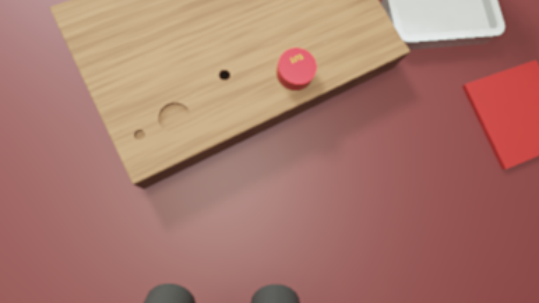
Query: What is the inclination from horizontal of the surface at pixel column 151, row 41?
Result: 0°
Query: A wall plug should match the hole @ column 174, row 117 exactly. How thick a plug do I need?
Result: 2 cm
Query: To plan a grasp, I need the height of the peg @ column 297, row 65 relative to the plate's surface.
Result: 1 cm
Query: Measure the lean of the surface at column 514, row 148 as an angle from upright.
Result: 90°
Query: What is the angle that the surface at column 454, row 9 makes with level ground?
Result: 0°
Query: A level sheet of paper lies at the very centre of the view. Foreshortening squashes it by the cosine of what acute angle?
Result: 13°
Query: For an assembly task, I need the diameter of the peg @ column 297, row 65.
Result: 2 cm
